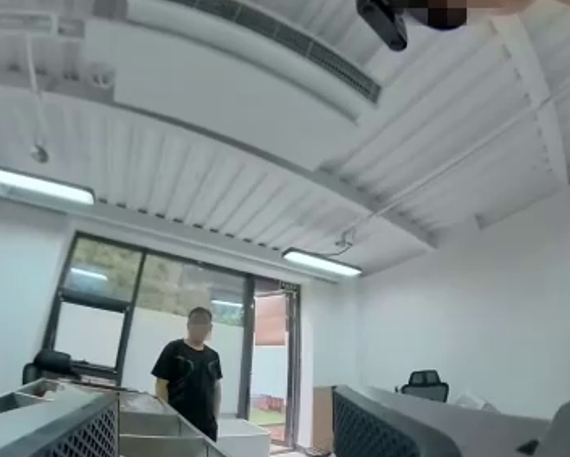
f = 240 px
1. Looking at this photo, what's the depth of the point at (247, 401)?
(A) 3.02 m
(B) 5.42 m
A
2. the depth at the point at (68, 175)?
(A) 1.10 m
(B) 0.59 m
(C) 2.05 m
C
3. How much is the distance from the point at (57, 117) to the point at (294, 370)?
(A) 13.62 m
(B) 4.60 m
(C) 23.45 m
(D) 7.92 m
B
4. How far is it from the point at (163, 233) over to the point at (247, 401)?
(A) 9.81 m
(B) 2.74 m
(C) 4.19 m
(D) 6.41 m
B
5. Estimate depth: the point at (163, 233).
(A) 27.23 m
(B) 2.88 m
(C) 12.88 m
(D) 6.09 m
B
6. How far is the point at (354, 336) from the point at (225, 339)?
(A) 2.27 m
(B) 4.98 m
A
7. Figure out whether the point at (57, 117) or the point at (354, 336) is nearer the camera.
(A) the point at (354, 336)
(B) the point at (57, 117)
B
